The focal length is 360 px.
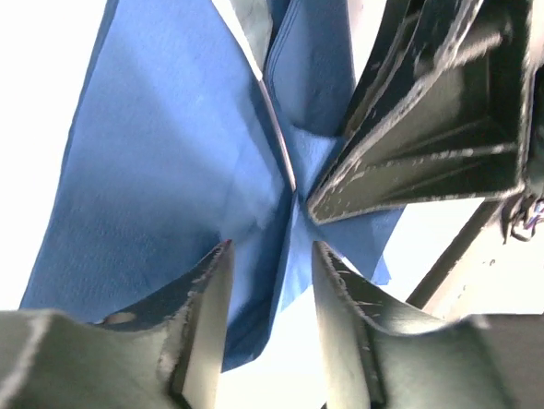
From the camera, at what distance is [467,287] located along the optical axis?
0.416 m

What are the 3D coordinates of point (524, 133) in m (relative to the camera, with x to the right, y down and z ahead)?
(0.084, -0.024, 0.118)

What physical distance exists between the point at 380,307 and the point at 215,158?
0.082 meters

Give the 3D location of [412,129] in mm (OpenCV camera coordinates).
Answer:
(50, -27, 128)

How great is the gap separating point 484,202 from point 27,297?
0.395m

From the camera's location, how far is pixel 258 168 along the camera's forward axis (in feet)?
0.498

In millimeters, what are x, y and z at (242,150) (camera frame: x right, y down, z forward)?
(-12, -21, 143)

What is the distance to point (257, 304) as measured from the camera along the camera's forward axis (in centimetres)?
17.4

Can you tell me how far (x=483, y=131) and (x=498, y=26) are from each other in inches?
1.53

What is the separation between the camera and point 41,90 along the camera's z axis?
0.091 m

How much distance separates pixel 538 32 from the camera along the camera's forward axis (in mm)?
95

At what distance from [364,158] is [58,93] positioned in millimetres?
100

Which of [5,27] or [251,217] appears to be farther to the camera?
[251,217]

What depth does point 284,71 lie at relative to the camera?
13.7 cm

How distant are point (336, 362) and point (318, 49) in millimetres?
113

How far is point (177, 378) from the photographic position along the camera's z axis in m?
0.066

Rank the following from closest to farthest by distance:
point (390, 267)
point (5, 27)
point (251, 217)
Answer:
point (5, 27)
point (251, 217)
point (390, 267)

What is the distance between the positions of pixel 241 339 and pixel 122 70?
0.125m

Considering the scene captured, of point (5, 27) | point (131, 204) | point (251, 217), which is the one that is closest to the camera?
point (5, 27)

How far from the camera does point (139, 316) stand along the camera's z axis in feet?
0.245

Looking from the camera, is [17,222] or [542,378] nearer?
[542,378]

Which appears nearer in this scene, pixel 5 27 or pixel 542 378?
pixel 542 378

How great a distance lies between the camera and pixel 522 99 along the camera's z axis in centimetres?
11.0
